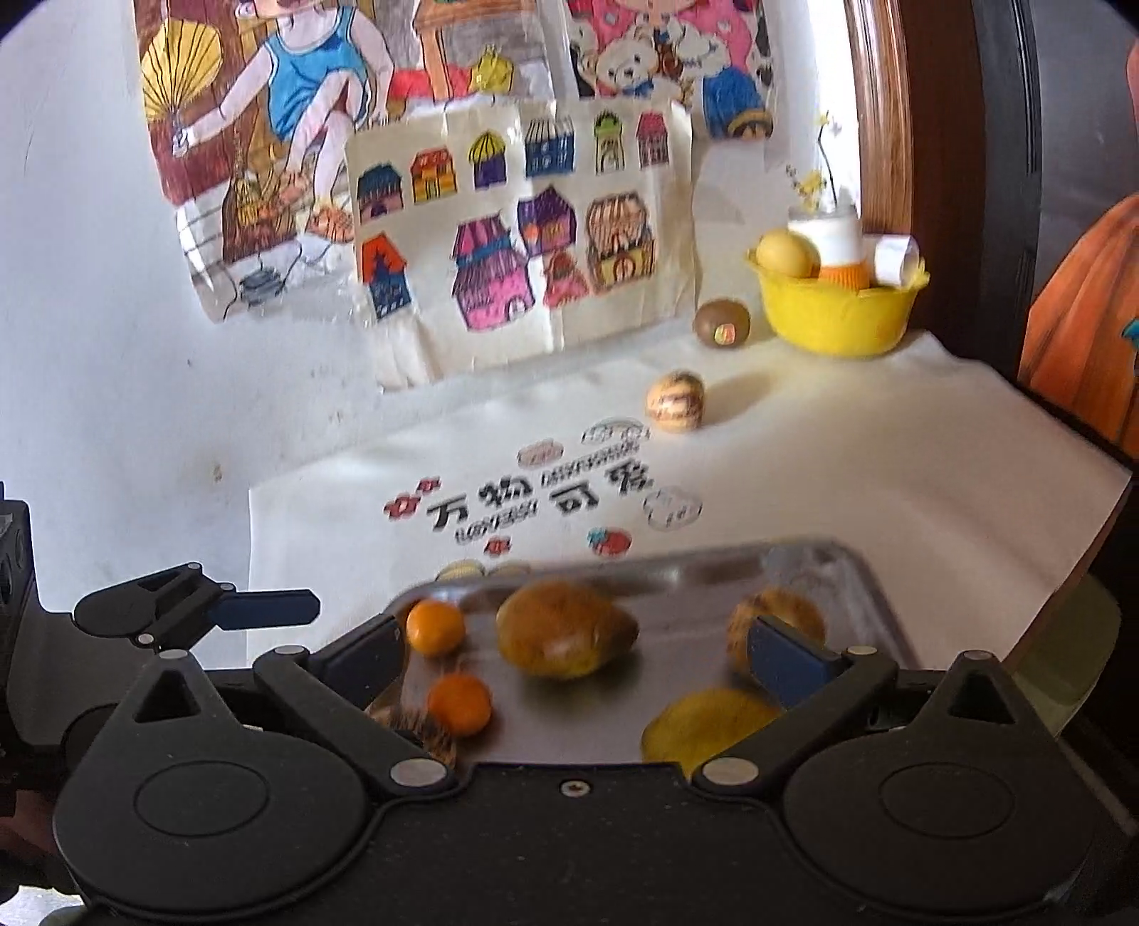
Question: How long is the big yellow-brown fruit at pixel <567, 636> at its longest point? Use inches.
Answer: 3.0

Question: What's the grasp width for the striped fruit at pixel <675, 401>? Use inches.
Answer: 2.0

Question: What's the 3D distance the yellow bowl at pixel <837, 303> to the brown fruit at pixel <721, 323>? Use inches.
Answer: 5.3

